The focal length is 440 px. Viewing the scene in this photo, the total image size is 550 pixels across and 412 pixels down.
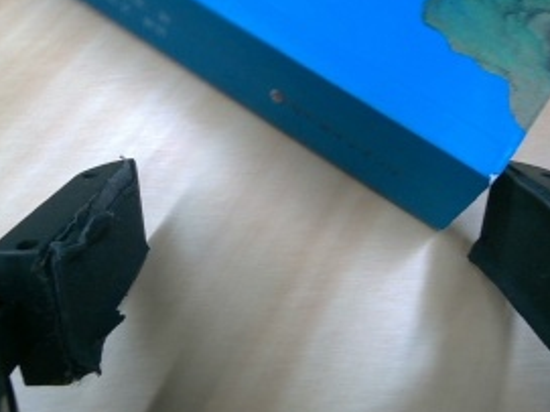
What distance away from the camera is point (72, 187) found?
7.9cm

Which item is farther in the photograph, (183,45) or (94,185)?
(183,45)

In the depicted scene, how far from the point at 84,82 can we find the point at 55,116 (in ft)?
0.04

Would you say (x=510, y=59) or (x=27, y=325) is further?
(x=510, y=59)

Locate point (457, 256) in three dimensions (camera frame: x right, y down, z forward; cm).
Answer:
(4.2, 1.2, 10.0)

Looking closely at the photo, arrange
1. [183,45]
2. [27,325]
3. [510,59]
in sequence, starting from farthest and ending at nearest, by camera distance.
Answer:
[183,45] > [510,59] > [27,325]

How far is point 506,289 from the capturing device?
84 millimetres

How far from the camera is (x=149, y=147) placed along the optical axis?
11.2 cm

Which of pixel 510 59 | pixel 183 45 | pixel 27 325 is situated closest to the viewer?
pixel 27 325

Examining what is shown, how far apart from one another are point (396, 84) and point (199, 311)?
6.3 centimetres

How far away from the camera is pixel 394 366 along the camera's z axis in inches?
3.59

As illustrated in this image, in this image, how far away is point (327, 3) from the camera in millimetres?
94

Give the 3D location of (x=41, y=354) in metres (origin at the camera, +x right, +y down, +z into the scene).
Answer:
(-0.035, 0.022, 0.066)

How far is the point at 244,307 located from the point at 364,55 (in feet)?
0.19

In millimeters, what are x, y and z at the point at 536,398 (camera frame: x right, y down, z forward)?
(53, 39, 88)

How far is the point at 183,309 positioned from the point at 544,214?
0.07m

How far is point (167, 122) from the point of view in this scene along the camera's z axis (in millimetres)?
114

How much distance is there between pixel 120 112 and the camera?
4.55 inches

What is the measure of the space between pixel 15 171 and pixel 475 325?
0.11 meters

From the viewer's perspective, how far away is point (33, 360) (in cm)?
6.6

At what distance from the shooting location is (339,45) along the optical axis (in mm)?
90

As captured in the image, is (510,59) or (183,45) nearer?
(510,59)

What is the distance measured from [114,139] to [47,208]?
4.4 centimetres
